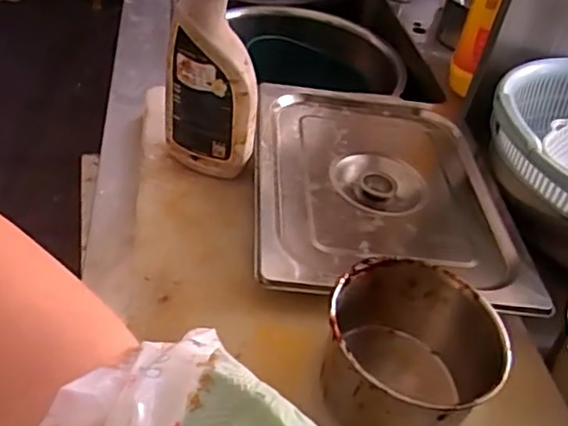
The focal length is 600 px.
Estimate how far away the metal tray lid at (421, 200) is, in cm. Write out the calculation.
Opposite edges: (254, 267), (551, 299)
Physical span ≈ 31.8 cm
Span in pixels = √((551 - 254)² + (299 - 267)²) = 299 px
Distance = focal length × physical span / span in pixels = 600 × 31.8 / 299 = 63.8 cm
